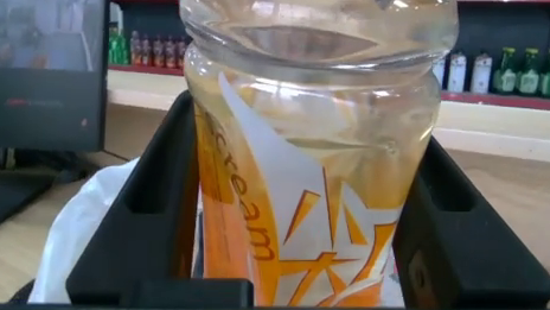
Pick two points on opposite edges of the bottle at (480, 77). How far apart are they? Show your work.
Real span: about 17.4 cm
Endpoints: (478, 93), (484, 52)
Span in the image = sqrt((484 - 478)^2 + (93 - 52)^2) = 41 px
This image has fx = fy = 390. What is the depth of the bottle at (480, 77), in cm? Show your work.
Distance from the camera = focal length * real span / span in the image = 390 * 17.4 / 41 = 165.5 cm
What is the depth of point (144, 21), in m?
2.110
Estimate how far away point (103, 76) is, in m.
0.442
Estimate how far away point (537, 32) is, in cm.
167.3
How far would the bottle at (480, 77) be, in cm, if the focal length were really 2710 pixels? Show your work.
Distance from the camera = focal length * real span / span in the image = 2710 * 17.4 / 41 = 1150.1 cm
